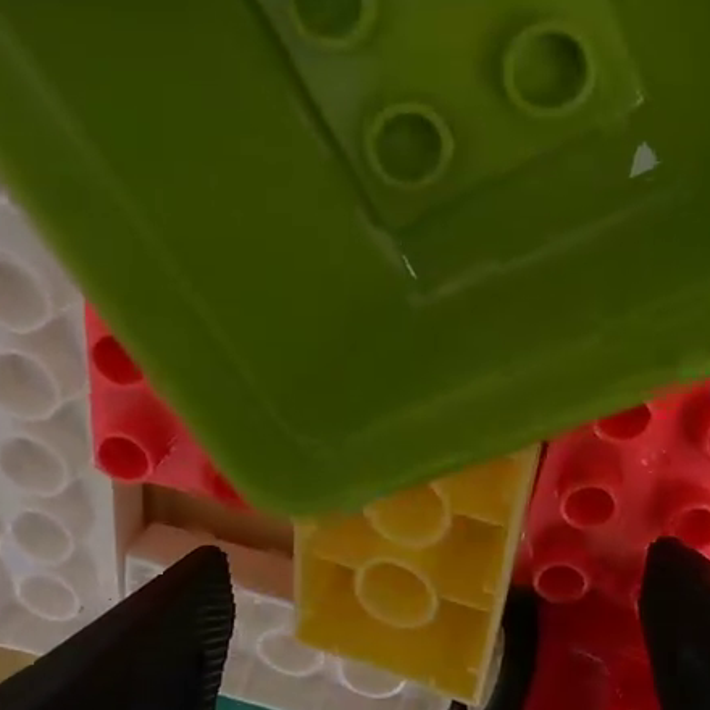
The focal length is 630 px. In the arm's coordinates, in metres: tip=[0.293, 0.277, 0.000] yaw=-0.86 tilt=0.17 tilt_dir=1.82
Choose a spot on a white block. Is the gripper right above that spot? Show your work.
White block: pixel (18, 389)
Where the gripper would land: (438, 576)
Offset right in the picture: about -0.073 m
Offset up in the picture: about 0.022 m
Picture right, in the arm's axes = (cos(yaw), sin(yaw)) = (cos(-0.86), sin(-0.86)) = (0.652, -0.758)
Picture up, in the arm's axes = (-sin(yaw), cos(yaw)) = (0.758, 0.652)
Move = offset right * picture right + offset up * picture up = -0.073 * (0.652, -0.758) + 0.022 * (0.758, 0.652) = (-0.031, 0.070) m
New position = tip + move = (0.293, 0.277) + (-0.031, 0.070) = (0.262, 0.347) m
Length of the move = sqrt((-0.031)^2 + 0.070^2) = 0.077 m
Lined up (within 0.02 m)? 0.077 >= 0.02, so no
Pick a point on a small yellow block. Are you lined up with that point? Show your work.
Small yellow block: pixel (397, 584)
Where the gripper would land: (438, 576)
Offset right in the picture: about -0.006 m
Offset up in the picture: about 0.002 m
Picture right, in the arm's axes = (cos(yaw), sin(yaw)) = (cos(-0.86), sin(-0.86)) = (0.652, -0.758)
Picture up, in the arm's axes = (-sin(yaw), cos(yaw)) = (0.758, 0.652)
Move = offset right * picture right + offset up * picture up = -0.006 * (0.652, -0.758) + 0.002 * (0.758, 0.652) = (-0.002, 0.006) m
New position = tip + move = (0.293, 0.277) + (-0.002, 0.006) = (0.291, 0.283) m
Length of the move = sqrt((-0.002)^2 + 0.006^2) = 0.006 m
Lined up (within 0.02 m)? 0.006 < 0.02, so yes
